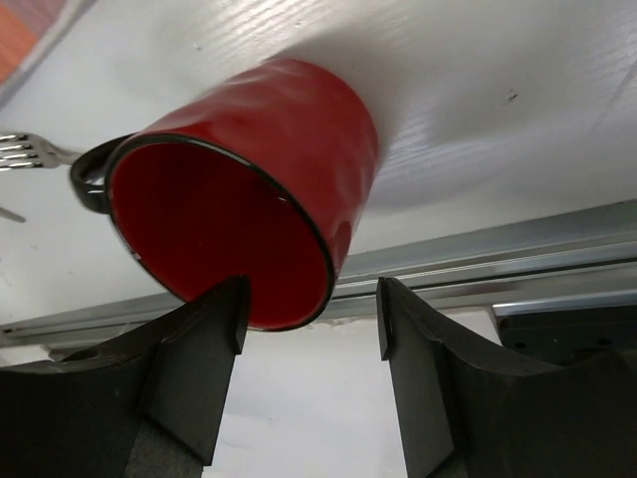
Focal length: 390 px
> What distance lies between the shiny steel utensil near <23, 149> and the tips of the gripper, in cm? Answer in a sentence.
The shiny steel utensil near <23, 149> lies roughly 25.4cm from the fingertips.
